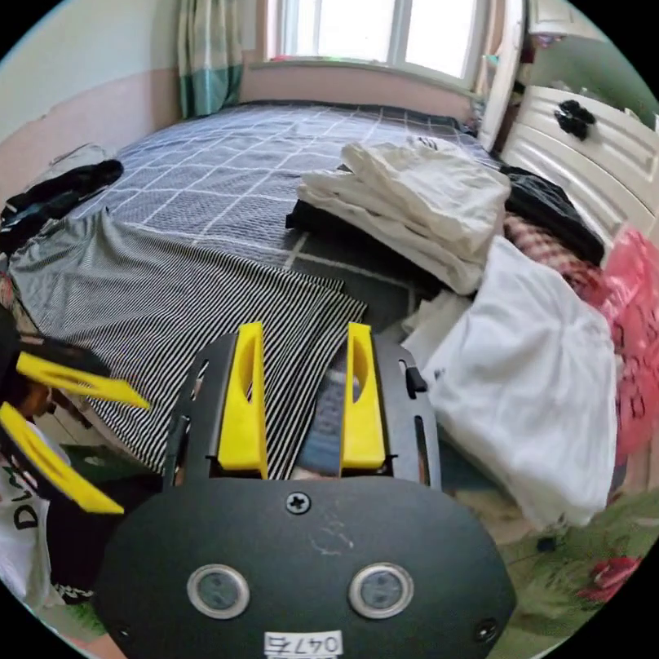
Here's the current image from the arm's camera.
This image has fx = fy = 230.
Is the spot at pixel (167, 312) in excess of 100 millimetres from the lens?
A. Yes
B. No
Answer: A.
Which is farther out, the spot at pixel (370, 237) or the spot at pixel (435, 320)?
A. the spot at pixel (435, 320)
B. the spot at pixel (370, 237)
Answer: B.
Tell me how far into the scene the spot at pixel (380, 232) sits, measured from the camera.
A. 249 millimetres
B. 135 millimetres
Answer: A.
